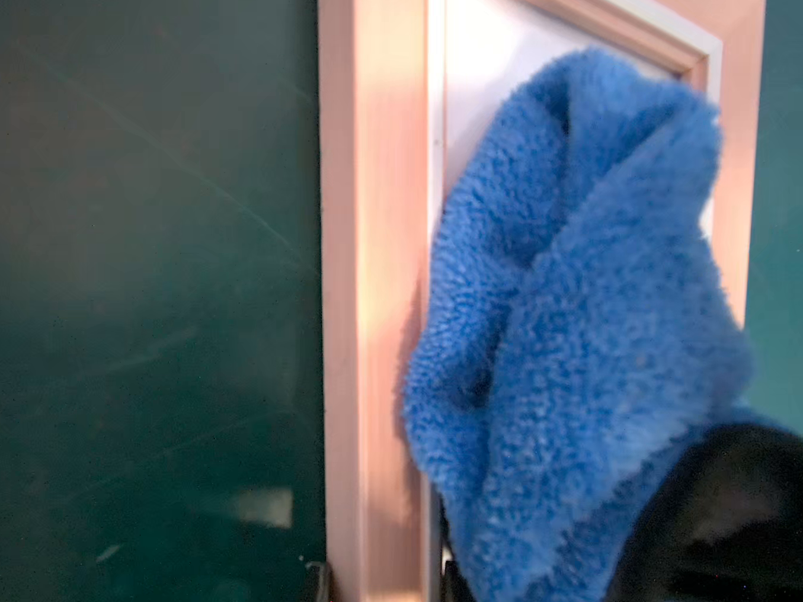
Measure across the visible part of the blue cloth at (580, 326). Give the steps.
Actual size ≈ 8.6 cm
Edges: (452, 546), (709, 105)
Size in pixels = √((709 − 452)² + (546 − 105)²) = 510 px
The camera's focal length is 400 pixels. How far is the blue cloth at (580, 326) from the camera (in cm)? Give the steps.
Depth = focal length × actual size / size in pixels = 400 × 8.6 / 510 = 6.7 cm
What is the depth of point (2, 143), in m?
0.07
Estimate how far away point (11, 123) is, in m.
0.07
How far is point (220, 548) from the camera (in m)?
0.09
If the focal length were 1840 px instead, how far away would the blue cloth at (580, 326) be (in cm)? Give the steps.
Depth = focal length × actual size / size in pixels = 1840 × 8.6 / 510 = 31.0 cm
